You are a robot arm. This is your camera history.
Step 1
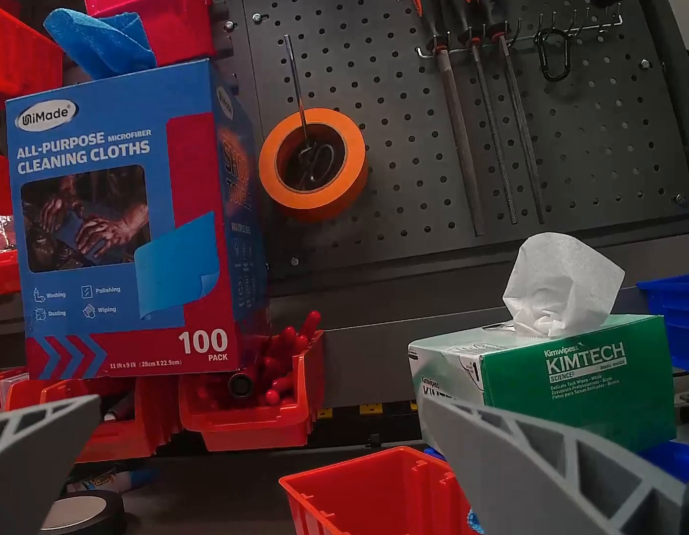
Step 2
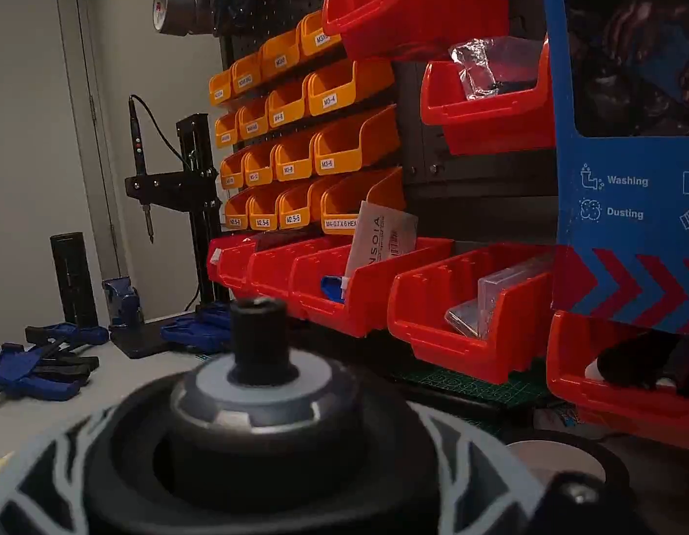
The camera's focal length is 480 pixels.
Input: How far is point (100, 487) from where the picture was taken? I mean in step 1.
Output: 47 cm.
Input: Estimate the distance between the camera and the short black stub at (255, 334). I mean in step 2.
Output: 8 cm.
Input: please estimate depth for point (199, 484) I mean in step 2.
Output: 7 cm.
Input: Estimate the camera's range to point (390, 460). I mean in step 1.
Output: 34 cm.
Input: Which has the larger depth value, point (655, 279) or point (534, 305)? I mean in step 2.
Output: Point (534, 305).
